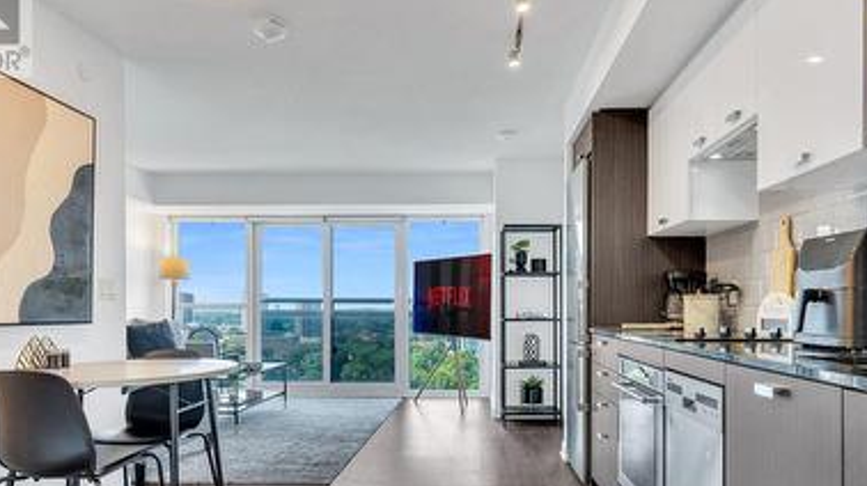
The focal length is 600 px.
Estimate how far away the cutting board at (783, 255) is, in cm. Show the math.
Opposite edges: (785, 214), (783, 293)
Real size: about 33.9 cm
Size in the image = sqrt((785 - 783)^2 + (293 - 214)^2) = 79 px
Distance = focal length * real size / size in the image = 600 * 33.9 / 79 = 257.5 cm
